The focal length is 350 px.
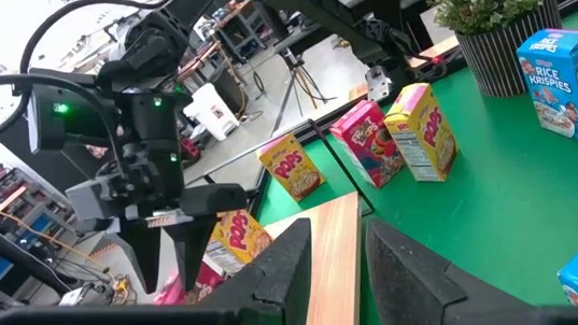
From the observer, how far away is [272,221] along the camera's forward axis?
67.9cm

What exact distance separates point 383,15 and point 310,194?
73.2 cm

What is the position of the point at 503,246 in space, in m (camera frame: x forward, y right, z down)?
(0.357, 0.230, 0.090)

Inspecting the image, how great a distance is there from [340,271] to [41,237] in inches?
139.23

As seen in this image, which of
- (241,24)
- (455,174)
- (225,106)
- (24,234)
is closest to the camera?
(455,174)

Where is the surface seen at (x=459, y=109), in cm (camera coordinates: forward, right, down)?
(58.3, 29.2, -9.1)

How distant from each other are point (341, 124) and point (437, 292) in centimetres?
47.1

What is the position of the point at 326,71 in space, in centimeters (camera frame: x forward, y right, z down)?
(381.8, 41.7, -99.0)

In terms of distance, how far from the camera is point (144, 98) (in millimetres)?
359

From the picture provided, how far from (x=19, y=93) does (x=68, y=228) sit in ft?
17.408

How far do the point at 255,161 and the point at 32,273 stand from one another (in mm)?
2044

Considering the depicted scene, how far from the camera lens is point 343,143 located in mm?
532

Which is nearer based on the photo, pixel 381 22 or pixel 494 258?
pixel 494 258

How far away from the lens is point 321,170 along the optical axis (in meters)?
0.709

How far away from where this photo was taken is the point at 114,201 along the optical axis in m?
0.321

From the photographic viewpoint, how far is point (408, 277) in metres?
0.070

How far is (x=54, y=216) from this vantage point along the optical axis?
483.3 cm

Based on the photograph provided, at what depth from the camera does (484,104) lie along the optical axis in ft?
1.806

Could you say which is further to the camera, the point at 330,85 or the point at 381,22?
the point at 330,85

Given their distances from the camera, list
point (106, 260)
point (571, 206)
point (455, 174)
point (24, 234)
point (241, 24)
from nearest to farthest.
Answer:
1. point (571, 206)
2. point (455, 174)
3. point (24, 234)
4. point (106, 260)
5. point (241, 24)

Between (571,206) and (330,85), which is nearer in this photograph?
(571,206)

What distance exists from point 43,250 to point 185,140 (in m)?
1.891

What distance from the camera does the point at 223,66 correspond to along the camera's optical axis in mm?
5067
